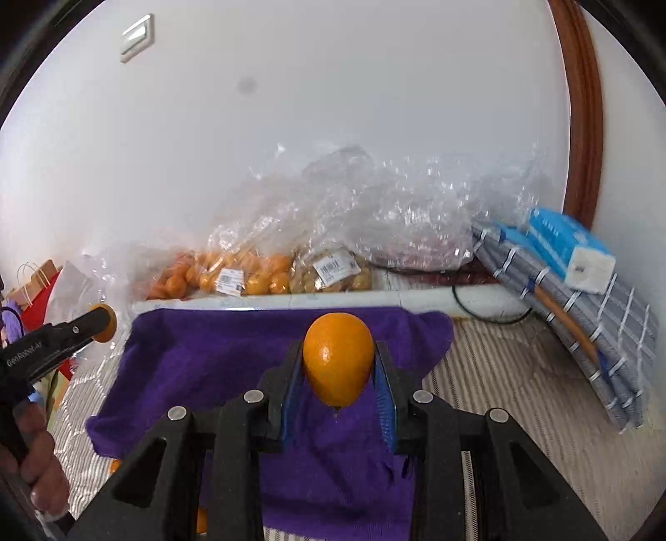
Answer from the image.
point (240, 379) camera depth - 24.0 centimeters
closest between point (167, 420) and point (166, 310) - point (167, 420)
nearer item, point (166, 455) vs point (274, 218) - point (166, 455)
measured depth of point (329, 119) - 31.7 centimeters
sensor-to-point (120, 259) distance - 28.4 centimeters
real distance point (167, 420) to point (240, 379) - 19.8 centimeters
